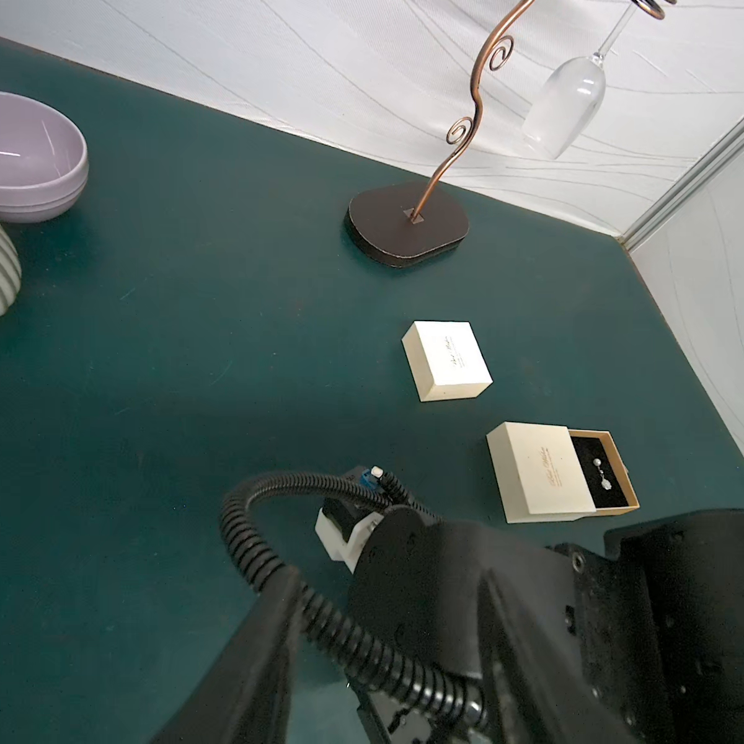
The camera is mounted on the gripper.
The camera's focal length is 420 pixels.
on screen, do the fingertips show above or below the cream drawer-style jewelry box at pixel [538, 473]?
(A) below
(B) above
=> A
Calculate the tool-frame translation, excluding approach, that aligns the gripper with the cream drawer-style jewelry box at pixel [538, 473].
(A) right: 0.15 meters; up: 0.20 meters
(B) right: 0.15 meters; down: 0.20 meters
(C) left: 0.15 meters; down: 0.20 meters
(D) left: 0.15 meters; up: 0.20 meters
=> B
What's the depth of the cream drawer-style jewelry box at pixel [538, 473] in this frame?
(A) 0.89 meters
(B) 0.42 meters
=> B
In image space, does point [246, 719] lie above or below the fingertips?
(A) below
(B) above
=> A
